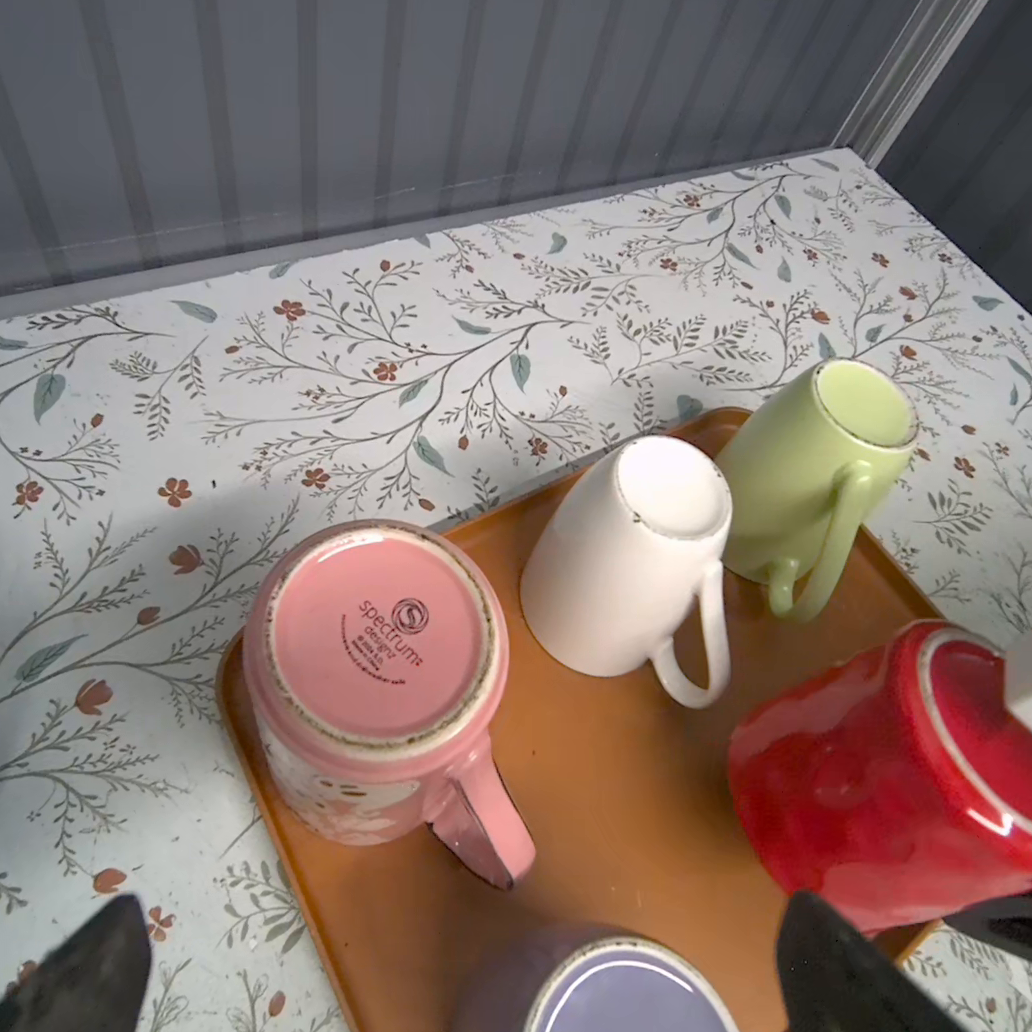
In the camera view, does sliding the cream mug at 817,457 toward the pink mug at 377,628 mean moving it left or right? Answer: left
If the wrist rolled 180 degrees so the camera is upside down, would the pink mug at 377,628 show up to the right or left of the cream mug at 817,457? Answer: right
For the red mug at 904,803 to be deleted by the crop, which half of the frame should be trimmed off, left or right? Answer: right
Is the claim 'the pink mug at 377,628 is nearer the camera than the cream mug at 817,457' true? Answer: yes
